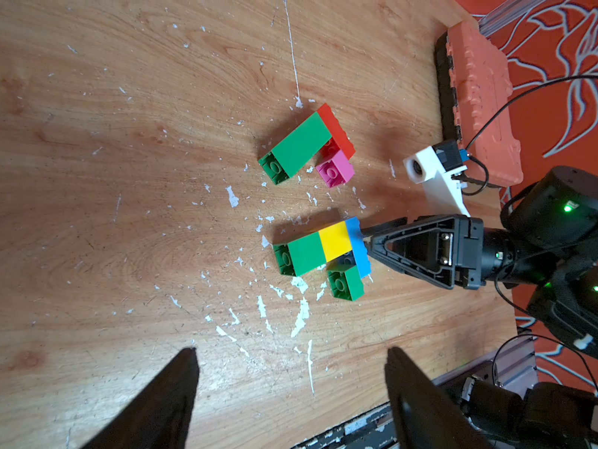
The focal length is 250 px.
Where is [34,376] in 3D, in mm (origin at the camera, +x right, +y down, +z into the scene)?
(-170, 92, 157)

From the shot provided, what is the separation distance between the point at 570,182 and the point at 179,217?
341 mm

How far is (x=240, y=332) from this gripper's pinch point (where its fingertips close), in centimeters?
15.2

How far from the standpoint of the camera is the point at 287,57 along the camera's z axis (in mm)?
299

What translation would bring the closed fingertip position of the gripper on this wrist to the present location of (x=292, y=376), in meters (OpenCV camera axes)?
(-0.004, 0.094, 0.160)

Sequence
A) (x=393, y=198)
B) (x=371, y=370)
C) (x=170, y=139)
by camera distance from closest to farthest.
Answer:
(x=170, y=139) → (x=371, y=370) → (x=393, y=198)

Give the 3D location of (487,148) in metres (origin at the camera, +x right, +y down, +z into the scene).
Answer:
(0.322, -0.122, 0.440)

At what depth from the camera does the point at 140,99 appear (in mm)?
207

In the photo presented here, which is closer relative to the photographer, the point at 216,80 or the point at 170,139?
the point at 170,139

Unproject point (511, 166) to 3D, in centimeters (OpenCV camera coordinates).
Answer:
(39.8, -10.3, 48.5)

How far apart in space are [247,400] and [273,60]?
33.2 cm

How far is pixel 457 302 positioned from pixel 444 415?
44.0 centimetres

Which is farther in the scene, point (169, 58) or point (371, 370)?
point (371, 370)

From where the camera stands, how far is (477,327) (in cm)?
46.0

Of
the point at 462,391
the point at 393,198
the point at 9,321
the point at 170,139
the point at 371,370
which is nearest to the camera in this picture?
the point at 9,321

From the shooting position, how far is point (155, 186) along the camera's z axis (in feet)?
0.68

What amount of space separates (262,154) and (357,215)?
0.15 m

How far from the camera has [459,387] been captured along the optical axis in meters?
0.41

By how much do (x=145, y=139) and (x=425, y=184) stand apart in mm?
289

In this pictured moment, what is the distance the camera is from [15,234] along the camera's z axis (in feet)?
0.52

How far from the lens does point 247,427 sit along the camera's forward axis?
227mm

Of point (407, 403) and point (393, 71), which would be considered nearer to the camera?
point (407, 403)

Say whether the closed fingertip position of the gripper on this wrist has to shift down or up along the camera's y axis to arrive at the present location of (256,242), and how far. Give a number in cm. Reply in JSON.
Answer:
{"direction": "up", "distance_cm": 3.1}

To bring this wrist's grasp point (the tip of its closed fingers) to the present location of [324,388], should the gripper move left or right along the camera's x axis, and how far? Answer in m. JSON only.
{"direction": "right", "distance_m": 0.030}

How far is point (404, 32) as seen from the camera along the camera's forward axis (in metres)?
0.44

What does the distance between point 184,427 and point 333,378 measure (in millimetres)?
231

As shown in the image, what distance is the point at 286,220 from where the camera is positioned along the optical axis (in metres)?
0.27
